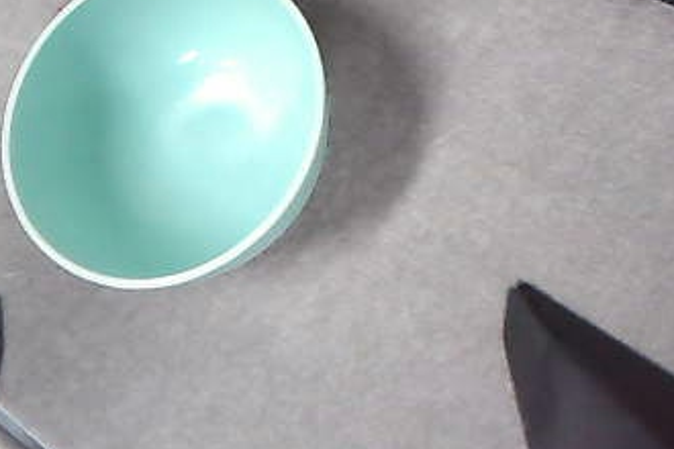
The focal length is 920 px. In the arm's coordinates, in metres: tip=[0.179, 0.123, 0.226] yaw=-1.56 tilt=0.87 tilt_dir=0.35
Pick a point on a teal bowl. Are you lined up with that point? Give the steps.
Teal bowl: pixel (166, 129)
Going straight down, the gripper lands at: (483, 438)
Error right in the picture ≈ -0.110 m
Error up in the picture ≈ 0.115 m
Picture right, in the arm's axes = (cos(yaw), sin(yaw)) = (cos(-1.56), sin(-1.56)) = (0.011, -1.000)
Picture up, in the arm's axes = (-sin(yaw), cos(yaw)) = (1.000, 0.011)
Move = error right · picture right + error up · picture up = -0.110 · (0.011, -1.000) + 0.115 · (1.000, 0.011) = (0.114, 0.111) m
New position = tip + move = (0.179, 0.123) + (0.114, 0.111) = (0.293, 0.234) m
Distance to move = √(0.114² + 0.111²) = 0.159 m
Lined up (within 0.02 m)? 0.159 ≥ 0.02, so no
